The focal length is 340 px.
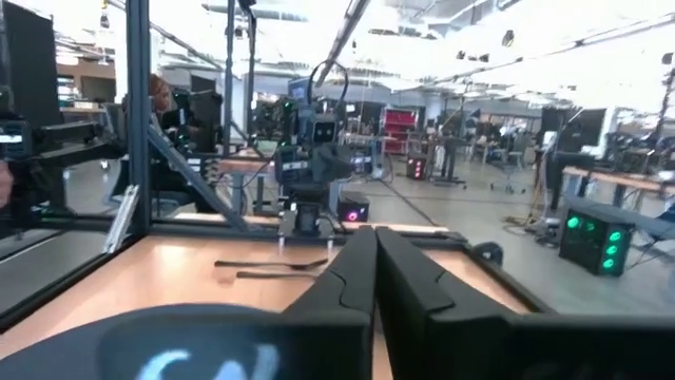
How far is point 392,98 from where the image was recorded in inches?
188.33

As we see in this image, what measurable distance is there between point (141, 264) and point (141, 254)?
0.048 m

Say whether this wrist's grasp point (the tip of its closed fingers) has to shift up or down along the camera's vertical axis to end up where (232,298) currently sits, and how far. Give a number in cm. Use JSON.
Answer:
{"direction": "down", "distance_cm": 15.6}

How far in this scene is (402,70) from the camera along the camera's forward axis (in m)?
4.698

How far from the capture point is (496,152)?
4812 mm

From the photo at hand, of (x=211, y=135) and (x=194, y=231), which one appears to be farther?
(x=211, y=135)

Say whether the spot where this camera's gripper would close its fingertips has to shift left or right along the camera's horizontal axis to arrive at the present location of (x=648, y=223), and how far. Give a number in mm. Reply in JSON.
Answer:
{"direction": "right", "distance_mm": 2283}

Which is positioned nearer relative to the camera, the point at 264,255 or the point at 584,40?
the point at 264,255

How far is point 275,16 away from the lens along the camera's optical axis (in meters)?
4.162

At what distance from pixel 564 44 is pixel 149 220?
519.8cm

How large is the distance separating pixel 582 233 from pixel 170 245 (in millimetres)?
3170

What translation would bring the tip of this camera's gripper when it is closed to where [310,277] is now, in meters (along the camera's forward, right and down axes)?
(0.515, -0.057, 0.146)

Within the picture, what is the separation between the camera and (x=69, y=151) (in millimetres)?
794

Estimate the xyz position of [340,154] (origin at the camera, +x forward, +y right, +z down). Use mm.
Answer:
(595, 7, -56)

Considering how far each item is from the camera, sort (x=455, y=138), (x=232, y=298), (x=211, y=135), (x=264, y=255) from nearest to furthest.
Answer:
1. (x=232, y=298)
2. (x=264, y=255)
3. (x=211, y=135)
4. (x=455, y=138)

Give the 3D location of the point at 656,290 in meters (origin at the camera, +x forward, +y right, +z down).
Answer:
(2.426, 2.299, 0.747)

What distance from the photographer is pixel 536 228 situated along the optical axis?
136.94 inches

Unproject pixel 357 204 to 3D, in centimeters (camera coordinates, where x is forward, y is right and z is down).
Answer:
(279.0, 17.1, 14.2)

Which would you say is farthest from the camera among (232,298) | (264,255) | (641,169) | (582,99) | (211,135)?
(582,99)

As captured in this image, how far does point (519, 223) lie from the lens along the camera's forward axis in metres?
3.659

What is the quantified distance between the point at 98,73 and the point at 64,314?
4309 mm

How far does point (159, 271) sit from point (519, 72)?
514.7 cm

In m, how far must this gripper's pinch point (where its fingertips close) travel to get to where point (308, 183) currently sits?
0.497

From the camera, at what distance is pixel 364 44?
462.1cm

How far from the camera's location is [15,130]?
674 millimetres

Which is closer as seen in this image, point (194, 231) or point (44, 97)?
point (194, 231)

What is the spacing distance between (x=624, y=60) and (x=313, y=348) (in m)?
5.507
